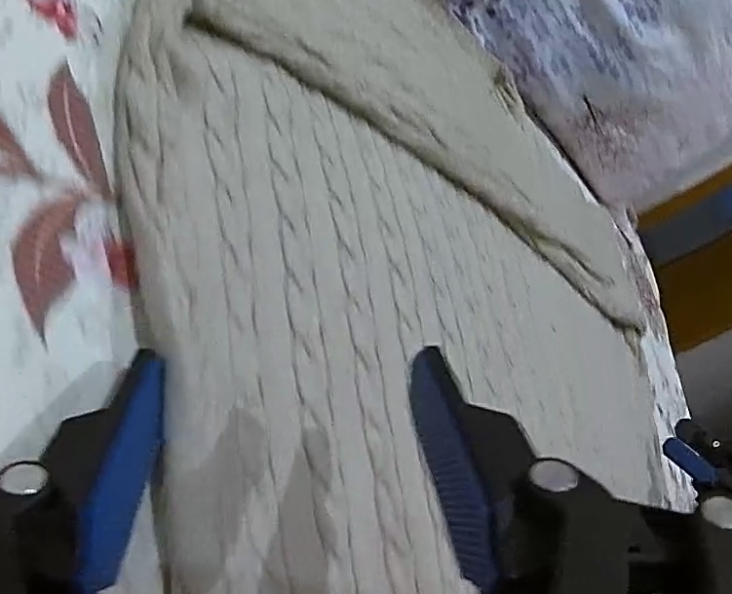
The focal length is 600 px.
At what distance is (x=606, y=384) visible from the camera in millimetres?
398

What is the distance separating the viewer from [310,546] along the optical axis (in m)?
0.138

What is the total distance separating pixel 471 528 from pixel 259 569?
0.060 meters

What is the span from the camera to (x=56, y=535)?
0.231 feet

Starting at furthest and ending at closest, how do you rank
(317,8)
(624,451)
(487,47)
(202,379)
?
(487,47)
(624,451)
(317,8)
(202,379)

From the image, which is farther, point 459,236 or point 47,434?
point 459,236

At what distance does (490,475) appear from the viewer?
87 millimetres

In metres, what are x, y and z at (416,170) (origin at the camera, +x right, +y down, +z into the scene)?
(0.024, -0.058, 0.273)

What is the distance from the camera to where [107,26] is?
153mm

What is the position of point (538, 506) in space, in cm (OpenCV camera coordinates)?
(2.5, 3.0, 7.9)

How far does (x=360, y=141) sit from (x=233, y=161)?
0.274 ft

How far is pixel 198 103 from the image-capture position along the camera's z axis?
0.159 meters

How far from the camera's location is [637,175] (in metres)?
0.674

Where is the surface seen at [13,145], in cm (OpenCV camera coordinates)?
(-7.9, -3.3, 11.5)

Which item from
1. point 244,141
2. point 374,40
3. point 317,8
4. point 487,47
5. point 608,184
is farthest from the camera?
point 608,184

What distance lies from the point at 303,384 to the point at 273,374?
0.036 feet

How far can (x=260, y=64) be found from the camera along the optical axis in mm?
200

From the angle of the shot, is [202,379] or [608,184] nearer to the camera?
[202,379]

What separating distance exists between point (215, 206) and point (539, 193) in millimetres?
336

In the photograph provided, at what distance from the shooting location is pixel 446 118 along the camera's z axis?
0.341 meters

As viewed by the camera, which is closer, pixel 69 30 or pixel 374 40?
pixel 69 30

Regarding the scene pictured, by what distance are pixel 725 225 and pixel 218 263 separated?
2067 millimetres

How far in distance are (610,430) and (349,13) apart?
0.305 meters
